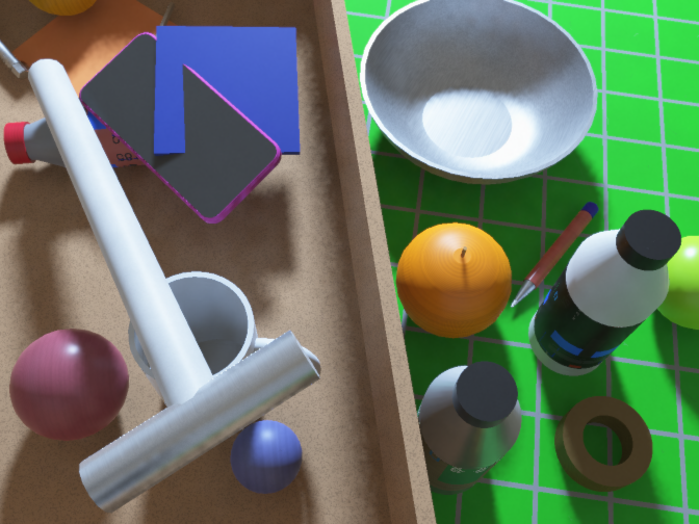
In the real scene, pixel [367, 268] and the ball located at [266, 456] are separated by 12.3 cm, point to point.
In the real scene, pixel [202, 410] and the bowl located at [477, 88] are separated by 38.8 cm, point to point.
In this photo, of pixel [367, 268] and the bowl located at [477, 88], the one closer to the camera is pixel [367, 268].
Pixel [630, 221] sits 37.9 cm from the camera.
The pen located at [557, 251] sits 52.8 cm from the camera.
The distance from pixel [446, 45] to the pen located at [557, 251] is 20.0 cm.
